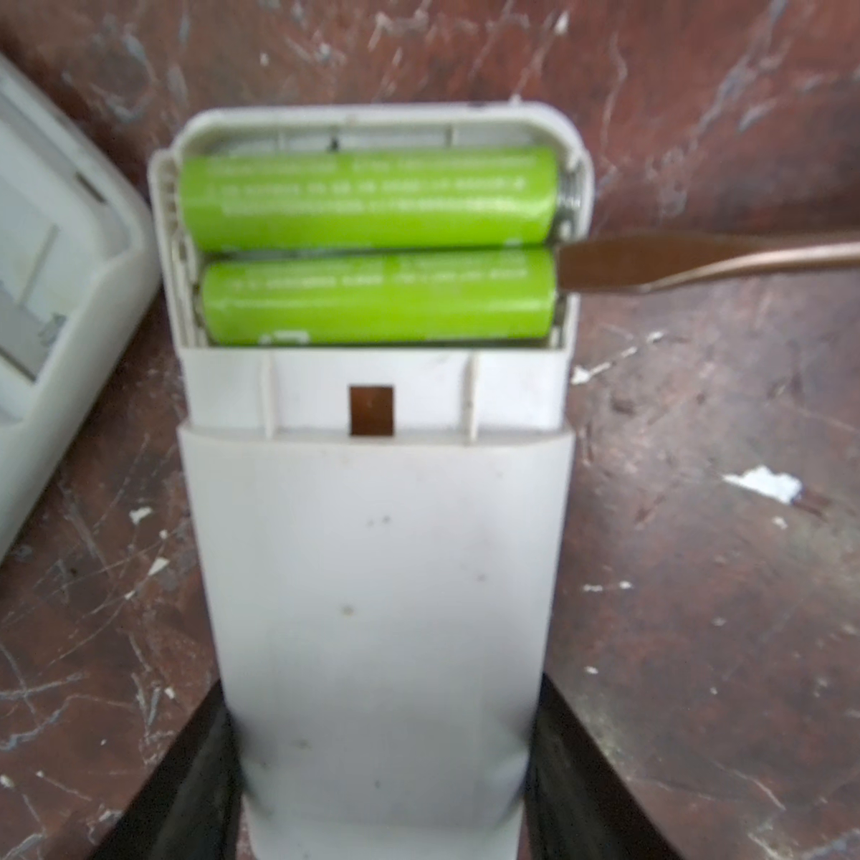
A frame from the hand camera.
With depth held fixed, what translation aligns the gripper with the battery at pixel column 423, row 297? Give it in inches.
Answer:
0.2 in right; 2.9 in up.
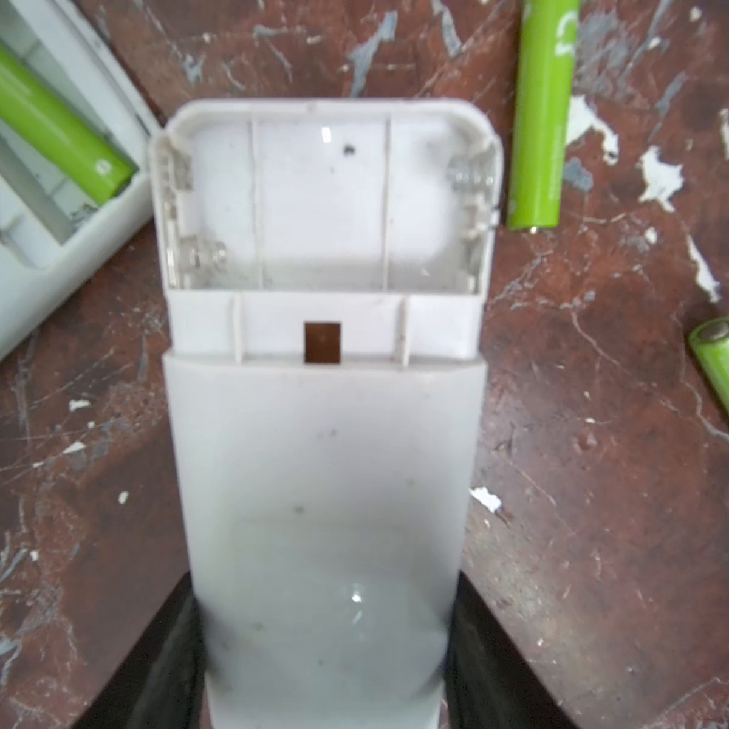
With depth held fixed, what translation aligns the gripper with the battery at pixel column 722, row 345? Give it in inches.
Answer:
3.6 in right; 1.9 in up.
